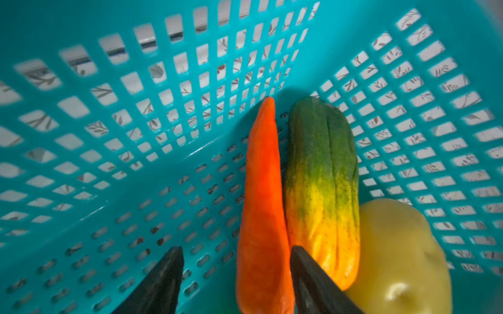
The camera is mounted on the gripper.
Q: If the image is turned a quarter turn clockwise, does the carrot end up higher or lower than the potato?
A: higher
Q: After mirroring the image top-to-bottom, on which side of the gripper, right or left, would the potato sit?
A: right
